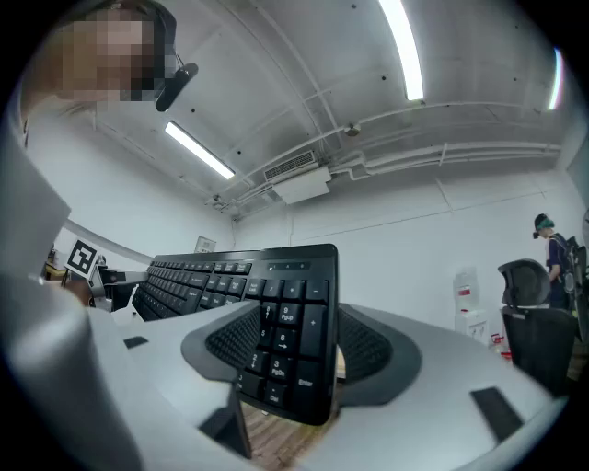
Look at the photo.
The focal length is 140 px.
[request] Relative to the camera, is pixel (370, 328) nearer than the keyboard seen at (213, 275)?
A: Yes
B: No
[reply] A
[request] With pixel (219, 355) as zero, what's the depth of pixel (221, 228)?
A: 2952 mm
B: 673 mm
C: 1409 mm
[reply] A
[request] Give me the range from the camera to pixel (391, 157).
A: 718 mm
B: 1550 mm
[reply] B
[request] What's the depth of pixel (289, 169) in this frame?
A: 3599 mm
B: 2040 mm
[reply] B
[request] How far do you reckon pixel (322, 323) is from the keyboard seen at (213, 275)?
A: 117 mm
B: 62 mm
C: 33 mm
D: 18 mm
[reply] A
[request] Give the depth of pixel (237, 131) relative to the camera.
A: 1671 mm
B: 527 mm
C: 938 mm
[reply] A
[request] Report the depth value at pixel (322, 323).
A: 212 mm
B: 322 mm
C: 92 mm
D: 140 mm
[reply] C
